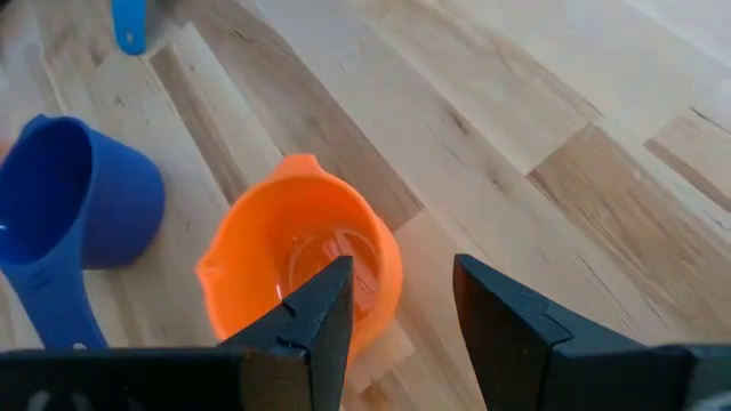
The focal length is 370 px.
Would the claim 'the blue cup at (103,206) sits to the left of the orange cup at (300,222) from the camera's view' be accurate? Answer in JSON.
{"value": "yes"}
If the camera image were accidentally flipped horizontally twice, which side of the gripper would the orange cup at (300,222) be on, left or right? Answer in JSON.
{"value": "left"}
